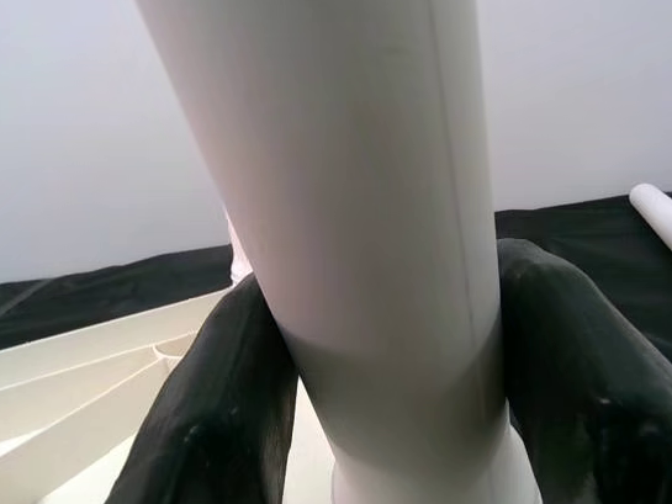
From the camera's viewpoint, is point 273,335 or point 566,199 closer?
point 273,335

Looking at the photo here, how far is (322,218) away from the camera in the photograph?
5.7 cm

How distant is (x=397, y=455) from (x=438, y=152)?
0.159ft

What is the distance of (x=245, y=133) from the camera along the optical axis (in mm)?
56

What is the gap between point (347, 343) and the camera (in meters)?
0.066

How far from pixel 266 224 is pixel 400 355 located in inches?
0.95

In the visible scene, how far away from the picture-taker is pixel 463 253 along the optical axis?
61 millimetres

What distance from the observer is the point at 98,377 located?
1.126ft

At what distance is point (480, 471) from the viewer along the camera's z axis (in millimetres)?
83

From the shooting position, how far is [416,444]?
7.6 centimetres

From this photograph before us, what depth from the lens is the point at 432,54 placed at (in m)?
0.053

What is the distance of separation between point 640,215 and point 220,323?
562 mm

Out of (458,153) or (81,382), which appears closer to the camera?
(458,153)

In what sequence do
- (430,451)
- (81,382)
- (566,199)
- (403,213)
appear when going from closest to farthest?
(403,213)
(430,451)
(81,382)
(566,199)

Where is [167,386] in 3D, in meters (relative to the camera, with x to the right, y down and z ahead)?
(-0.022, 0.017, 0.066)

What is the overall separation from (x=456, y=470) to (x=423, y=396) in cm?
2.0

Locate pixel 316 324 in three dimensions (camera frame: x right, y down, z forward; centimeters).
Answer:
(-0.3, 1.0, 6.6)

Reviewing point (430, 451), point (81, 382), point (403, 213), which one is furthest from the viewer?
point (81, 382)

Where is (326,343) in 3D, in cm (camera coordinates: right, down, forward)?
(-0.1, 1.2, 6.8)

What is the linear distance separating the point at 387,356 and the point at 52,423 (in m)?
0.337

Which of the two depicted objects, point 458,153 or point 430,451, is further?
point 430,451

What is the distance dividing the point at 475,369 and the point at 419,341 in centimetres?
1.2

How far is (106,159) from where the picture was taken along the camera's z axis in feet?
1.795
